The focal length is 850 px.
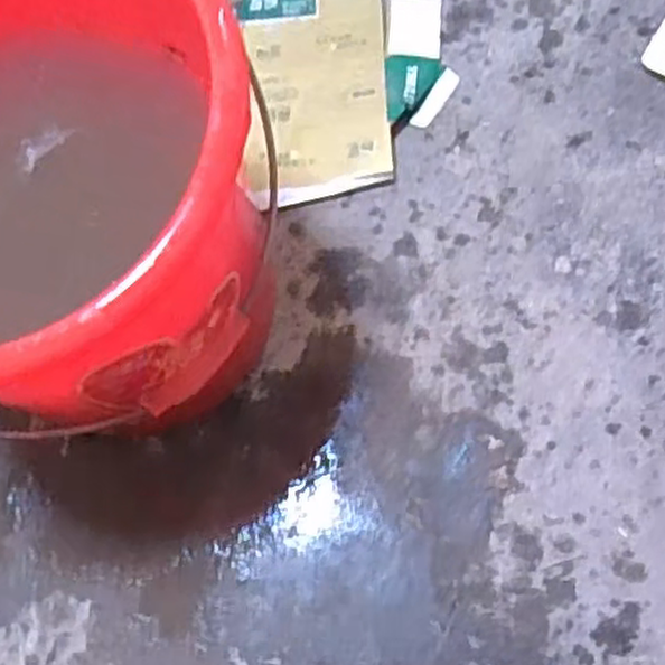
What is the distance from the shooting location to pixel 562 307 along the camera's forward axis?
2.278ft

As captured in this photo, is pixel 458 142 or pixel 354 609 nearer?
pixel 354 609

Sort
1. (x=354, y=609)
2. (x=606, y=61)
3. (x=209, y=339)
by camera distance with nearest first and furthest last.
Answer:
(x=209, y=339), (x=354, y=609), (x=606, y=61)

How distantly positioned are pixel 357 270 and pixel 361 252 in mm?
17

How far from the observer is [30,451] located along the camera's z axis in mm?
704

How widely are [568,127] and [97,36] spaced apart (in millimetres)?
391

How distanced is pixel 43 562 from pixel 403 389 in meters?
0.32

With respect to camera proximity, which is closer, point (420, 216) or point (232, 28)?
point (232, 28)

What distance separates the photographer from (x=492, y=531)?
2.104 ft

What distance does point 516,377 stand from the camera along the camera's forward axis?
26.73 inches

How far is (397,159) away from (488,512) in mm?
317

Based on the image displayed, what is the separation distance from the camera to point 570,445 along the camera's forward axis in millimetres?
655

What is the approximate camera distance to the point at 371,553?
64.8 cm

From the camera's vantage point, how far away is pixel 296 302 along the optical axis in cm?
72.7

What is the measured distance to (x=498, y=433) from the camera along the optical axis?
0.67 meters

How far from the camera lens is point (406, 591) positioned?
25.02 inches

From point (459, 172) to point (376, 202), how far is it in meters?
0.08

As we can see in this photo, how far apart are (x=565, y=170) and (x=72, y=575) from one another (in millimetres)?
529

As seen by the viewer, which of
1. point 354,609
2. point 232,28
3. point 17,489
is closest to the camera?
point 232,28

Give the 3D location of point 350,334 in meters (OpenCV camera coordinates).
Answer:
(0.017, 0.003, 0.709)

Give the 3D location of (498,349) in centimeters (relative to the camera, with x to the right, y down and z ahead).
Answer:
(13.8, 1.5, 68.9)

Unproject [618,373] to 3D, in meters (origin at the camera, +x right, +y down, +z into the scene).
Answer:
(0.233, 0.033, 0.668)

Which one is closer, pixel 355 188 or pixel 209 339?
pixel 209 339
